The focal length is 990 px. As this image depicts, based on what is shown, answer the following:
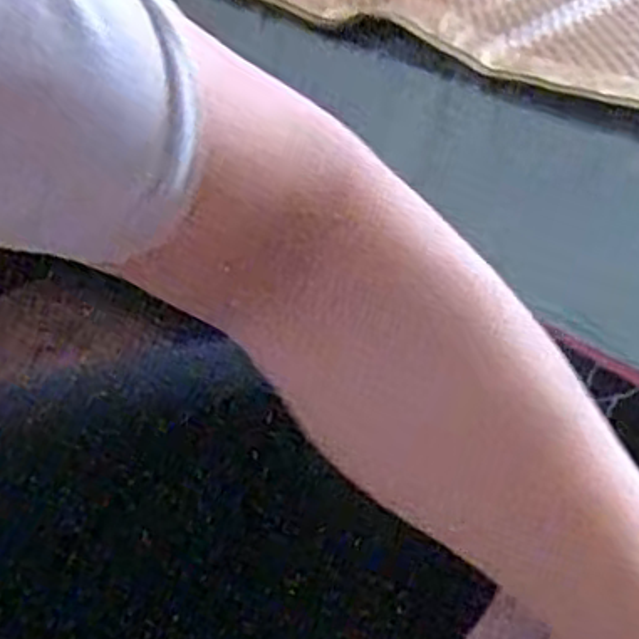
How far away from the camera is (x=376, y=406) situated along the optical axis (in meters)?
0.348

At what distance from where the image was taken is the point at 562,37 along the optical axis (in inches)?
31.79

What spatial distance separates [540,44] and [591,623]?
57.9cm

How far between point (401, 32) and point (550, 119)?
0.151 meters

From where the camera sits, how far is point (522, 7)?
2.768ft

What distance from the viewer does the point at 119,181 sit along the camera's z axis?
279mm

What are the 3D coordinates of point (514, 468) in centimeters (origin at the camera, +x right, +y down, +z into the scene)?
(6.6, 5.1, 32.9)

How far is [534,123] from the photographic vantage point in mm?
742

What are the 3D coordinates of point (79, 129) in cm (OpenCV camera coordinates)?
(-6.2, -4.9, 26.7)

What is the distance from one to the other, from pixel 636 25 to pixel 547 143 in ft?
0.536

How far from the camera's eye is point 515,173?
74.3 cm

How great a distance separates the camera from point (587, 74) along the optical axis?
2.381 ft

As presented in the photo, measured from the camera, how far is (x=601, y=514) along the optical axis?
31.5 cm

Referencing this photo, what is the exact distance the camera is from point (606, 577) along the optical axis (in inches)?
12.51

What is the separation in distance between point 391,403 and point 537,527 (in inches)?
2.61

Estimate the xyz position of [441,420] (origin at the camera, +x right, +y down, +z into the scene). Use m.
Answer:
(0.043, 0.035, 0.339)

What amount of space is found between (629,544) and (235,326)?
0.157m

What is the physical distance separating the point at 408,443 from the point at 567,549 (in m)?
0.066
